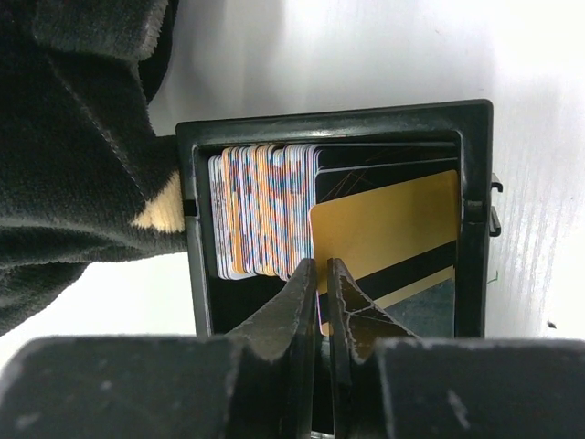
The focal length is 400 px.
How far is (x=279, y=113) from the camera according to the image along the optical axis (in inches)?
9.13

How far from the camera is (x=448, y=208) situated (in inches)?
5.51

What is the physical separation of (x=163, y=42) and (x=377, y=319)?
206 millimetres

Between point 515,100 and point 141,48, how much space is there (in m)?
0.170

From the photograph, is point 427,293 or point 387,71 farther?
point 387,71

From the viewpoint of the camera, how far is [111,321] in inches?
12.73

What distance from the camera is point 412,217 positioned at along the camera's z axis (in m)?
0.141

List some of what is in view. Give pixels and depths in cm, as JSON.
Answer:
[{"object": "cards", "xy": [260, 210], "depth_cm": 16.1}, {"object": "box", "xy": [333, 117], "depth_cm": 14.3}, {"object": "gold card", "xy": [392, 229], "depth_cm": 14.2}]

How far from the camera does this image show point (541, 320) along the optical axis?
19.1 centimetres

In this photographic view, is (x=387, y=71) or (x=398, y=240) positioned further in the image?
(x=387, y=71)

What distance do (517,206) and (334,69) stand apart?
119mm

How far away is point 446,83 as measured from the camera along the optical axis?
19.1 cm

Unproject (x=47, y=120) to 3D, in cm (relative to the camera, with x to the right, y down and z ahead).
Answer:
(-8.7, -3.5, 14.8)

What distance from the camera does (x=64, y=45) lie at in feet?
0.534

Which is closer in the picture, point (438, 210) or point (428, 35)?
point (438, 210)

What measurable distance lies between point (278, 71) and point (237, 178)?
9.5 cm

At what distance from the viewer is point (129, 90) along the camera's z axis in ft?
0.583

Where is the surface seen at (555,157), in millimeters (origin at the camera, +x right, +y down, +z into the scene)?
(124, -29, 176)
